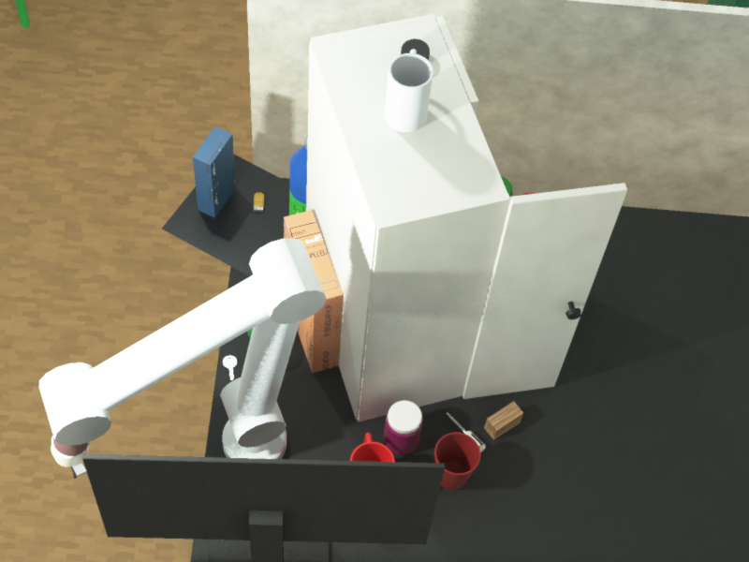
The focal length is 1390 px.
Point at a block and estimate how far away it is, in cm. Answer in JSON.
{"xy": [504, 420], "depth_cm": 265.7}
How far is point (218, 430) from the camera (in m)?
2.662
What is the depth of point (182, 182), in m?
4.070
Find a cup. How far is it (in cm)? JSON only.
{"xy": [457, 458], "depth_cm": 263.9}
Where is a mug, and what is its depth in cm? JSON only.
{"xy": [408, 92], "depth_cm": 209.9}
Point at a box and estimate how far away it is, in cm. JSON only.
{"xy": [214, 171], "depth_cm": 278.1}
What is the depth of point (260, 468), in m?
2.143
